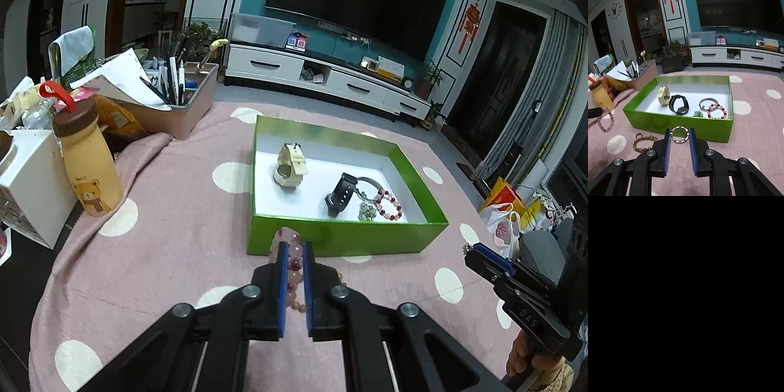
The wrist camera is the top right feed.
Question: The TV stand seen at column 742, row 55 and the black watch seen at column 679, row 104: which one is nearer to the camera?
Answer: Pretty sure it's the black watch.

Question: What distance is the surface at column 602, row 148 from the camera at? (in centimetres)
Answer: That's 24.1 centimetres.

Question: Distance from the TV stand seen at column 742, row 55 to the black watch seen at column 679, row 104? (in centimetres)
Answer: It comes to 167.5 centimetres.

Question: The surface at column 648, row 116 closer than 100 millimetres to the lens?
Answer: no

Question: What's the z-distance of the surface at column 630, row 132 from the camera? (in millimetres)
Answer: Approximately 291 millimetres.

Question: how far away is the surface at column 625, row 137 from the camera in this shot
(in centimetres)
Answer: Approximately 27.4 centimetres.

